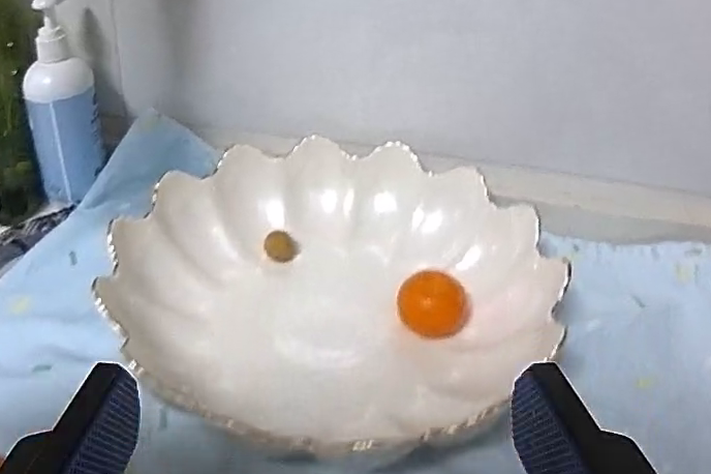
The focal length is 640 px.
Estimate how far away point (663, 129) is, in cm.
45.3
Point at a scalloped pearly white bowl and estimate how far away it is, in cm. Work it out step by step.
Pixel: (302, 359)
Opposite edges: (99, 279), (553, 315)
Apparent span = sqrt((553 - 99)^2 + (315 - 279)^2) = 455 px
Actual span: about 27.2 cm
Depth = focal length * actual span / apparent span = 640 * 27.2 / 455 = 38.3 cm
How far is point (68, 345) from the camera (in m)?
0.393
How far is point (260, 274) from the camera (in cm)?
46.0
